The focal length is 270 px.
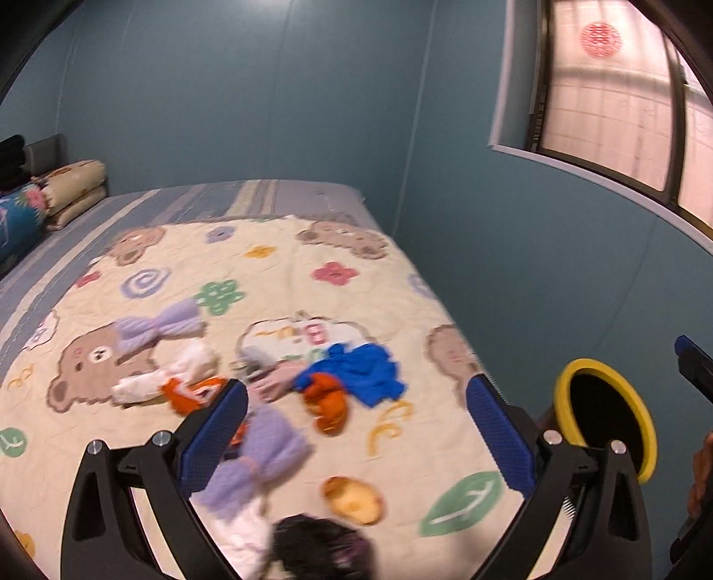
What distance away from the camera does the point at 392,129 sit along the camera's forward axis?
140.3cm

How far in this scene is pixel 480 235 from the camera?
36.01 inches

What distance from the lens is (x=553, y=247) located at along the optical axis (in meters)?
0.586

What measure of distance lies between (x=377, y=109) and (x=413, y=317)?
145.0 cm

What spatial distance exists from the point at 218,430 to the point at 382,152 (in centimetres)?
171.5

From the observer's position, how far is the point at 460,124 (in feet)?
3.129

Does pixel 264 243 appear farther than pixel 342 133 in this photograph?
No

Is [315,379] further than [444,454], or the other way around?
[315,379]

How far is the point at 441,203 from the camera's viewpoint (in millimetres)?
1178

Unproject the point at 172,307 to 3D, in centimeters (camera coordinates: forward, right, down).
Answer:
(33.7, -27.1, 0.6)

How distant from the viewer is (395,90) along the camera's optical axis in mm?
1254

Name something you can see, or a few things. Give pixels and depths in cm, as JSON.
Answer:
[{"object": "bed", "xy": [285, 267], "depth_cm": 52.8}]

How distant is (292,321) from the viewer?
41.4cm

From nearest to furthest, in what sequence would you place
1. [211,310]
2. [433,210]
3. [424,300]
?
[211,310] < [424,300] < [433,210]

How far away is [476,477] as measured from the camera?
227mm

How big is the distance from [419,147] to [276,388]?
1.530 metres

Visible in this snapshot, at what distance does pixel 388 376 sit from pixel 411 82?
5.569 ft

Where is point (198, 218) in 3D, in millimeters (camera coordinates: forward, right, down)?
(871, -593, -319)
